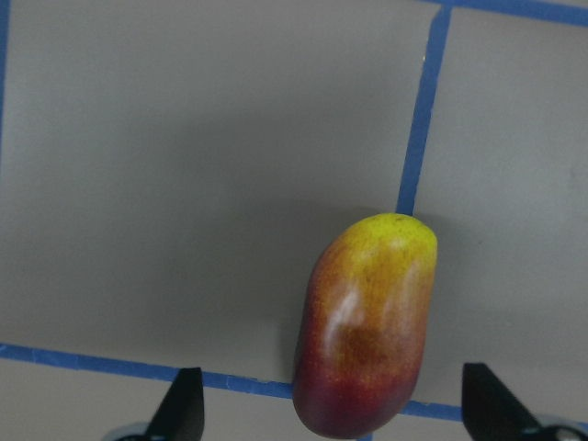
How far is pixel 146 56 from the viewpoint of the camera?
0.232 meters

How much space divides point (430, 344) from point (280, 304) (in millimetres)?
91

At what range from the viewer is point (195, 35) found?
0.230m

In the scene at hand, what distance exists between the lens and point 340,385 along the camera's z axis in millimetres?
197

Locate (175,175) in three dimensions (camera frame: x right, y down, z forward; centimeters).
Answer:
(-6.8, -2.7, 24.0)

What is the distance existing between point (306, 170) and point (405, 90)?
0.227 ft

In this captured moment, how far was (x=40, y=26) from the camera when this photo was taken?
0.232m

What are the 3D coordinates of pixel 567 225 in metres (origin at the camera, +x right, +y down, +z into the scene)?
(0.153, 0.002, 0.240)

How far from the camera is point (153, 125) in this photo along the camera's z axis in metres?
0.237

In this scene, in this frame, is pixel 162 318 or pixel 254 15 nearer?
pixel 254 15

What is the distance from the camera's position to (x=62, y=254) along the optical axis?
0.813 ft

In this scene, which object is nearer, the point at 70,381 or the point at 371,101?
the point at 371,101

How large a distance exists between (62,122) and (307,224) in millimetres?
148

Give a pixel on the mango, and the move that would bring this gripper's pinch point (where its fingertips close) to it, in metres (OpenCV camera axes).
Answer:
[367, 321], offset (0.020, -0.013, 0.033)

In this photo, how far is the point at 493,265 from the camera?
244 mm

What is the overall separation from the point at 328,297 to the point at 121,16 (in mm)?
186

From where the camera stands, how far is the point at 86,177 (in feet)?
0.793

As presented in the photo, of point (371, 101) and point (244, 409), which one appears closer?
point (371, 101)
